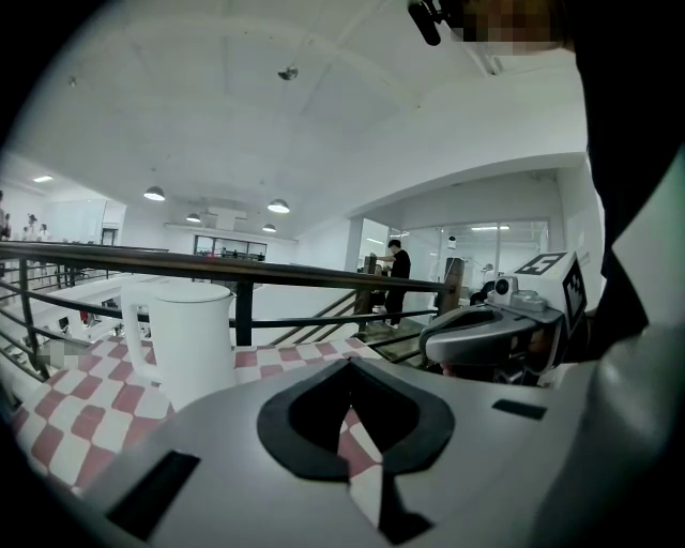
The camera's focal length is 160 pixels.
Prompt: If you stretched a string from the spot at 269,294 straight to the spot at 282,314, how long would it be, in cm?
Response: 31.0cm

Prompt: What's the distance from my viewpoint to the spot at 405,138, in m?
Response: 1.806m

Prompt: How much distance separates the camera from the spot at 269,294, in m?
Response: 2.000m

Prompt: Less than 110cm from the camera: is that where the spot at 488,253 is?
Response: no

